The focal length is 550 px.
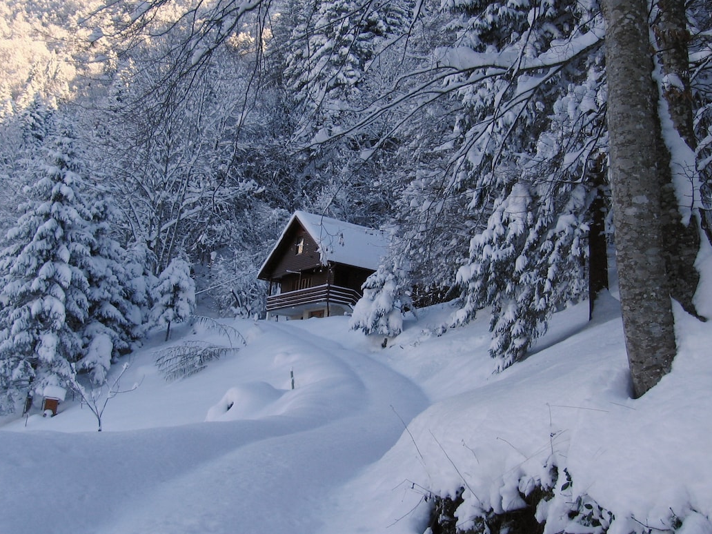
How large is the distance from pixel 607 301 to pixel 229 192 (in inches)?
824

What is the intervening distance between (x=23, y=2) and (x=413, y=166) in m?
13.9

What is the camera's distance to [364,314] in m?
18.5

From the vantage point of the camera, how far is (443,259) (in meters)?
15.8

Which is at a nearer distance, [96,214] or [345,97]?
[345,97]

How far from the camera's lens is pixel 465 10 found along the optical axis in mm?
12866

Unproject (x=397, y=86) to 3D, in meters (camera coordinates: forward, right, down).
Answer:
(5.18, 0.39, -1.70)

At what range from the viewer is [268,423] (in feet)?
22.5

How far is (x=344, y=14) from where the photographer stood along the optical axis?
4.99 m

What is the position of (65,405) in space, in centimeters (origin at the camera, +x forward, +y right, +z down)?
(1950, -1042, 496)

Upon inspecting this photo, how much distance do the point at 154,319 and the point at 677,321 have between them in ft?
75.8

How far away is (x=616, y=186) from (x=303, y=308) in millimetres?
26788

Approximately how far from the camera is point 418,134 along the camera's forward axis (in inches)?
603

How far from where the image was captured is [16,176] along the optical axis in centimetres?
2546

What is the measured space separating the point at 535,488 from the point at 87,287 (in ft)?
66.0

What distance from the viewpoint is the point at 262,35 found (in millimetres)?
4473

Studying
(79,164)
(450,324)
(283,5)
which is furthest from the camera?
(79,164)

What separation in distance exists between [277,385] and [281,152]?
38.3ft

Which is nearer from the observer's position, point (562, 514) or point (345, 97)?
point (562, 514)

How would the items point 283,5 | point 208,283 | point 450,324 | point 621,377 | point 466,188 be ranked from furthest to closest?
1. point 208,283
2. point 450,324
3. point 466,188
4. point 283,5
5. point 621,377

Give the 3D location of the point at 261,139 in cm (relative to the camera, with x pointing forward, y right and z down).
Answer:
(2558, -442, -596)

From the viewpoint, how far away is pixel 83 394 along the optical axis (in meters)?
10.0

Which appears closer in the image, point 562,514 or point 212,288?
point 562,514
